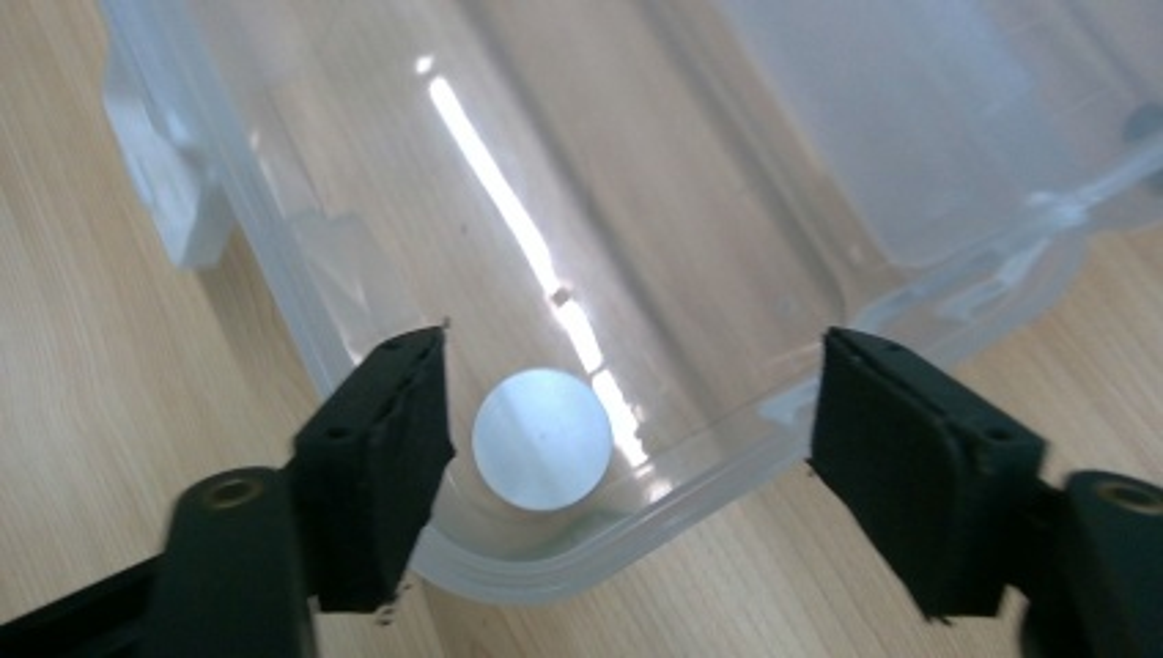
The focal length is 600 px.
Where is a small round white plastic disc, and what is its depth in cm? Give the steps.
Position in the image: (544, 434)
Edges: (541, 371), (541, 511)
Size in the image = 511 − 371 = 140 px
Actual size ≈ 5.1 cm
Distance = focal length × actual size / size in the image = 600 × 5.1 / 140 = 21.9 cm
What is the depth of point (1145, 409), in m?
0.249
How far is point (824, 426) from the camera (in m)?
0.095
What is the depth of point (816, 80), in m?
0.274
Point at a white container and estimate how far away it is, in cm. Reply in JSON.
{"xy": [640, 185], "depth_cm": 25.2}
